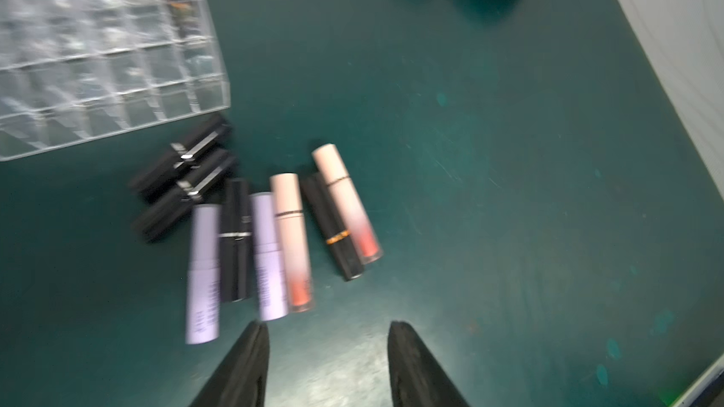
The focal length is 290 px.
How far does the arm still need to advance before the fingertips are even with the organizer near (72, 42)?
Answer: 160 mm
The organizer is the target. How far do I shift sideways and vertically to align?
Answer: 184 mm left, 76 mm up
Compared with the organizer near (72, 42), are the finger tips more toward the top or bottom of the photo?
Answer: bottom
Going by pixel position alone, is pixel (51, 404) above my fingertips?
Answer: no
